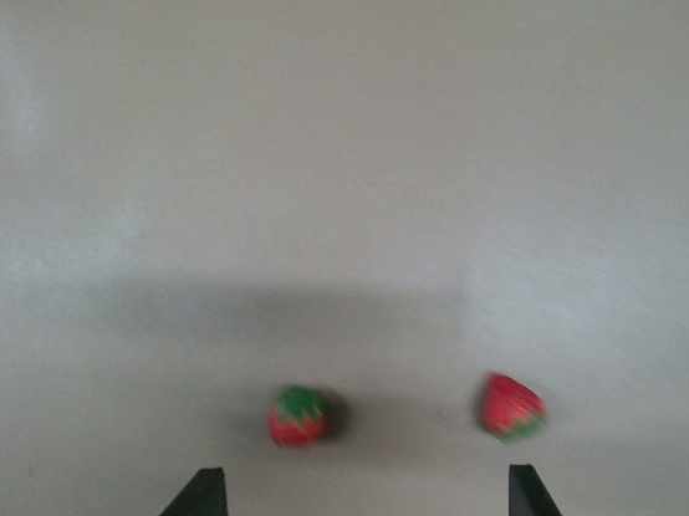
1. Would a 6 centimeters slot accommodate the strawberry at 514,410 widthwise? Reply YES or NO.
YES
